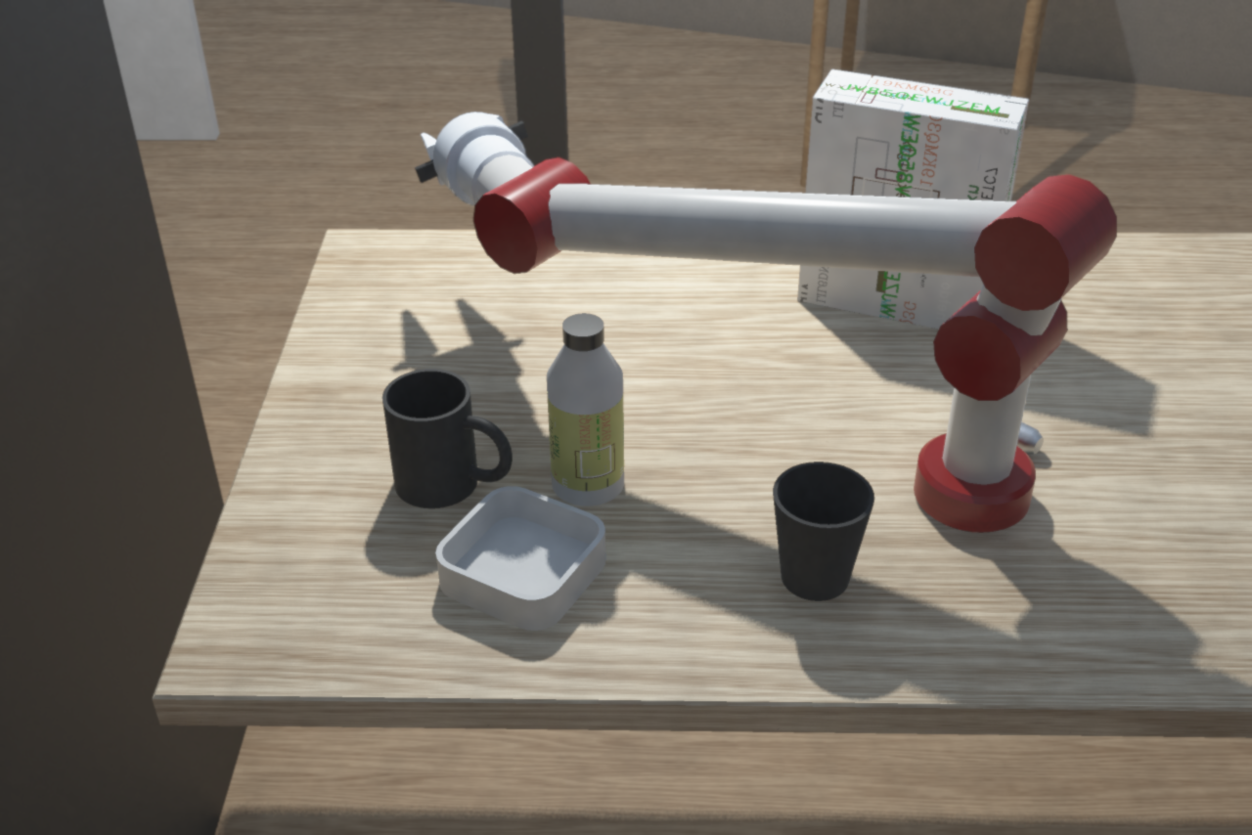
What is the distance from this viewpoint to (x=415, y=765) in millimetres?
1711

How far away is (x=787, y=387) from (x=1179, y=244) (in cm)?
46.3

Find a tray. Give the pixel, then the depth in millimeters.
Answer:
(521, 557), 1032 millimeters

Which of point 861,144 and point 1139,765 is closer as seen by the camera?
point 861,144

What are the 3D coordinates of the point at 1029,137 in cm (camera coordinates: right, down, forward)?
(85.8, -59.6, 301.4)

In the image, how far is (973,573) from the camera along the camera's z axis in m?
1.02

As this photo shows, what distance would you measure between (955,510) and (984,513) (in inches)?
0.83

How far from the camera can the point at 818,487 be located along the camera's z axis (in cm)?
100.5

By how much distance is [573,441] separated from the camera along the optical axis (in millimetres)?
1044

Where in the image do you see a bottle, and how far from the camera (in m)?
(586,416), 1.028 m

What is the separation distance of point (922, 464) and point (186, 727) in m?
0.89

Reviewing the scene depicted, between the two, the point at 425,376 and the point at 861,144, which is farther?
the point at 861,144

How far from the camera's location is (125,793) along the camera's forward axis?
135.6 centimetres

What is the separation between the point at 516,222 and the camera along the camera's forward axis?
3.465ft

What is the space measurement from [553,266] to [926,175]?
14.52 inches

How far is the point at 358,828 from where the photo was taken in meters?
1.64

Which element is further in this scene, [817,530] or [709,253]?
[709,253]

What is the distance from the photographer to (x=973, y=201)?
37.14 inches

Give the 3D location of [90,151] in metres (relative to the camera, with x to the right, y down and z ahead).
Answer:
(-0.476, -0.237, 1.261)
